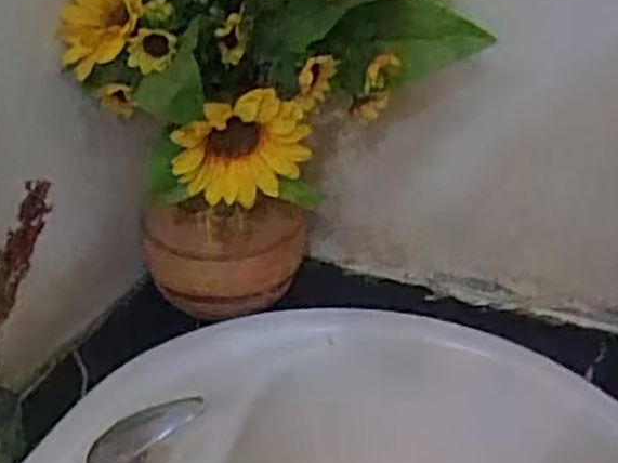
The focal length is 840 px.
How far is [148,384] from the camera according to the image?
24.39 inches

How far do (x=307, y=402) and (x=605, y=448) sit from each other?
0.703 feet

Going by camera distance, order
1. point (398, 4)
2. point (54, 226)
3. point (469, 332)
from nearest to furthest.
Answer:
point (398, 4) < point (54, 226) < point (469, 332)

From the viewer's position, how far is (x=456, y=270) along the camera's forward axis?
2.377 ft

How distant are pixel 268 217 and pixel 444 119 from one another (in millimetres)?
164

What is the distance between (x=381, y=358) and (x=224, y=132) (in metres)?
0.230

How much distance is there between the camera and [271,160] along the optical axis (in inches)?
21.83

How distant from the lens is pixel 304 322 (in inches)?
26.72

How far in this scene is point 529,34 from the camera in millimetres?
653

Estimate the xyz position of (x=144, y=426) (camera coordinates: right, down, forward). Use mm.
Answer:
(-97, 115, 496)

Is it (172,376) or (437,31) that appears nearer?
(437,31)

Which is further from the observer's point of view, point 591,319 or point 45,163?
point 591,319

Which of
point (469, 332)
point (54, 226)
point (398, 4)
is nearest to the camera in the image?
point (398, 4)

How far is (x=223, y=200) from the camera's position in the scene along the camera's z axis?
0.567 m

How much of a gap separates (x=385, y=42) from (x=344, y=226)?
0.222 metres

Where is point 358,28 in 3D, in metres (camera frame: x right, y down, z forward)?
(0.031, -0.129, 0.533)

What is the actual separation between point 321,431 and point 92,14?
1.142 feet

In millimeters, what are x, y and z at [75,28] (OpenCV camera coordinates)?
(-163, -142, 569)

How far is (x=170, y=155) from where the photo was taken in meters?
0.527

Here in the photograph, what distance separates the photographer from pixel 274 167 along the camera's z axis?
55.8 centimetres

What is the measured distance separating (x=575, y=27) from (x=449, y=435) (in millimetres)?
327

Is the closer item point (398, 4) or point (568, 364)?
point (398, 4)

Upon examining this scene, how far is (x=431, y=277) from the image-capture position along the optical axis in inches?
28.89
